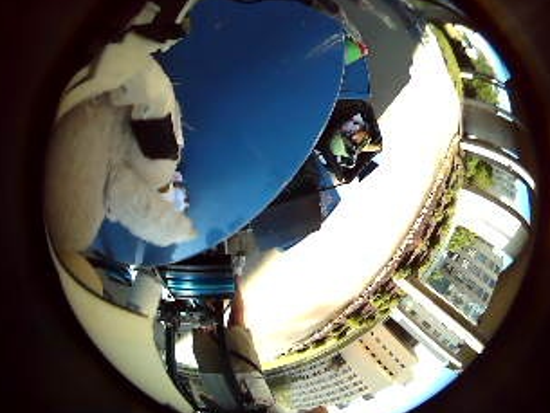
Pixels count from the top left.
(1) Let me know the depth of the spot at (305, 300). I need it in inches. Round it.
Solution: 77 inches
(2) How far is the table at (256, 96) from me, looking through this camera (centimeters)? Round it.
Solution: 18 centimeters
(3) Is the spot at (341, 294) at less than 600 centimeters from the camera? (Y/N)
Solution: Y
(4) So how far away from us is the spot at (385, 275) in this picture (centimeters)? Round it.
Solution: 295 centimeters
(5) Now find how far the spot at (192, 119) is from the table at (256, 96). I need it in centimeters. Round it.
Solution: 11 centimeters
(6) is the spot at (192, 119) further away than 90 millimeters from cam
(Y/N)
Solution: Y
